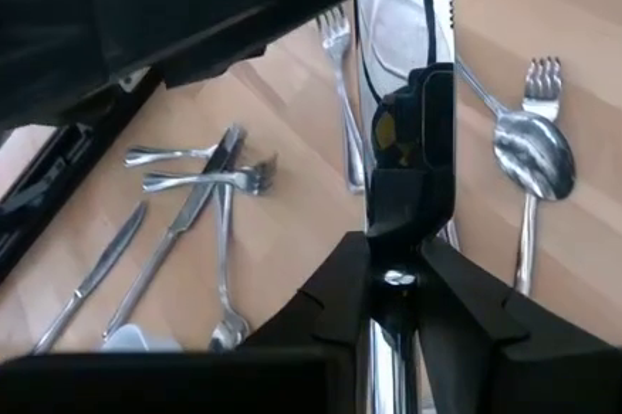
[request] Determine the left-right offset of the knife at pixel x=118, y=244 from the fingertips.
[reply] 23 centimetres left.
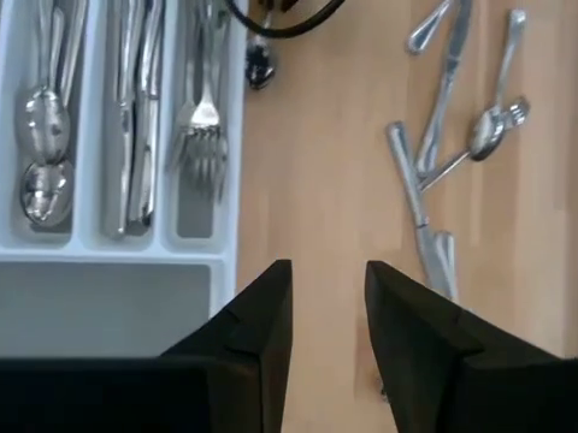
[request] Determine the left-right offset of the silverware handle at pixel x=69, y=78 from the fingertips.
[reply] 20 centimetres left.
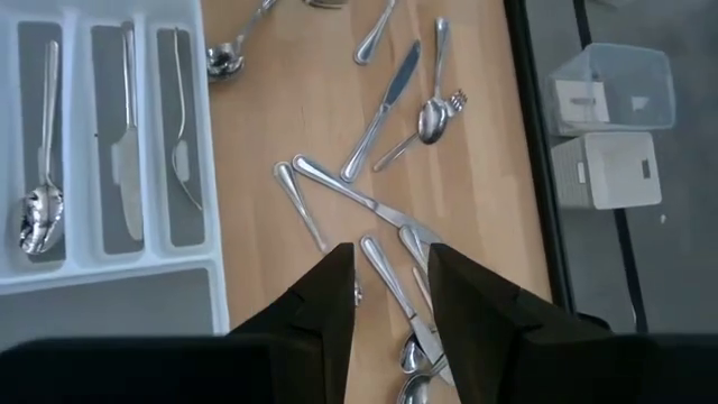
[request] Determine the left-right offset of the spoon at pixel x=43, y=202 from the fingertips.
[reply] 29 centimetres left.
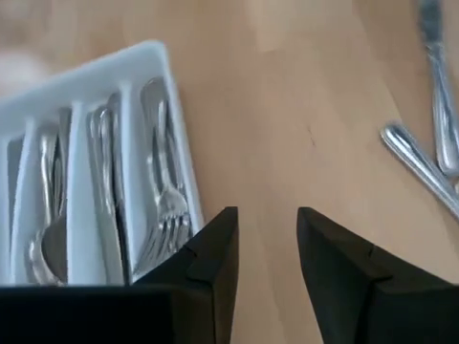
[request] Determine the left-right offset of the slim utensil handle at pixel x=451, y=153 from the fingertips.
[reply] 16 centimetres right.
